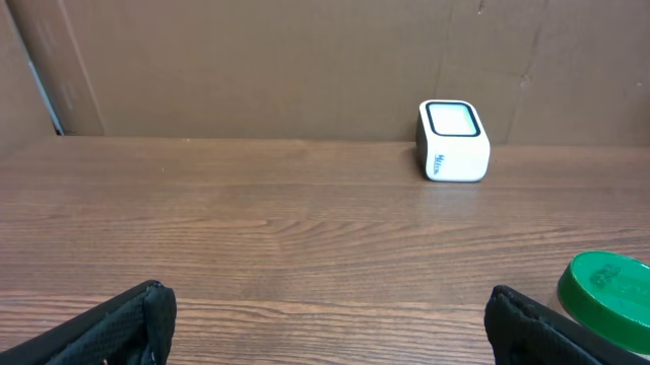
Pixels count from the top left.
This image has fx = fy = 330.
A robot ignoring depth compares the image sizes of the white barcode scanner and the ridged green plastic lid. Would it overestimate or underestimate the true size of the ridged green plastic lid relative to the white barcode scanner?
overestimate

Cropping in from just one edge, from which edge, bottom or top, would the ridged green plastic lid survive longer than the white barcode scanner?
top

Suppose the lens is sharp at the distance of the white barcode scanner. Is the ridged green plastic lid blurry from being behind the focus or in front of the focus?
in front of the focus

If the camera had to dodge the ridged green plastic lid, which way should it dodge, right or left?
left

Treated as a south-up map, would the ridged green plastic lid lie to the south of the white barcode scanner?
no

